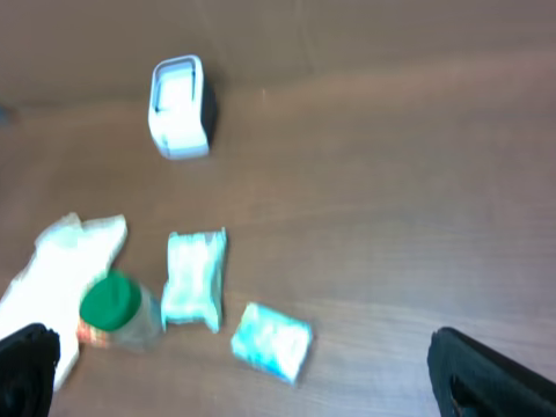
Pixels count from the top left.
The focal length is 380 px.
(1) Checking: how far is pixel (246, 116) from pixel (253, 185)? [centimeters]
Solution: 14.1 cm
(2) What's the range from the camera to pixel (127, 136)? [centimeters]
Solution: 66.3 cm
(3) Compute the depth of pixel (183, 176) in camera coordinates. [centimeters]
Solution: 57.2 cm
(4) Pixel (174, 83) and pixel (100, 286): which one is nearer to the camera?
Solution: pixel (100, 286)
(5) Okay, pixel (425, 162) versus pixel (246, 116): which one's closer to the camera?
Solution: pixel (425, 162)
